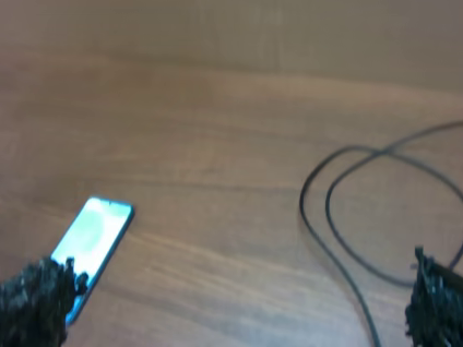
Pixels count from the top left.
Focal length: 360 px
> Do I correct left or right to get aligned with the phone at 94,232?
Left
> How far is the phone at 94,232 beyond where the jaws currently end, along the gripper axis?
Approx. 30.2 centimetres
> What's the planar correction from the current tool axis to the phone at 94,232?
20.1 centimetres left, then 22.2 centimetres down
